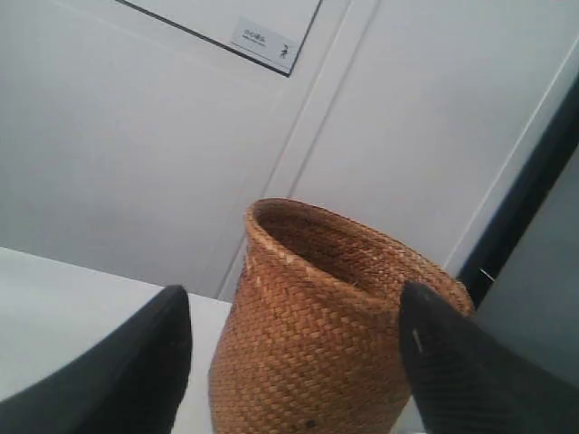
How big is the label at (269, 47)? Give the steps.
Actual size ≈ 13.0 cm
Edges: (235, 31), (295, 60)
Size in the image = √((295 - 235)² + (60 - 31)²) = 67 px
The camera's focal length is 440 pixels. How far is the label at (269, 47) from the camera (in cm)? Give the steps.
Depth = focal length × actual size / size in the image = 440 × 13.0 / 67 = 85.4 cm
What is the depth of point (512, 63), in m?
1.010
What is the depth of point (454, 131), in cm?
104.8
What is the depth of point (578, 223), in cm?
106.1
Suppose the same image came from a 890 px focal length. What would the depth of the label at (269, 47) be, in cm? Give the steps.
Depth = focal length × actual size / size in the image = 890 × 13.0 / 67 = 172.7 cm
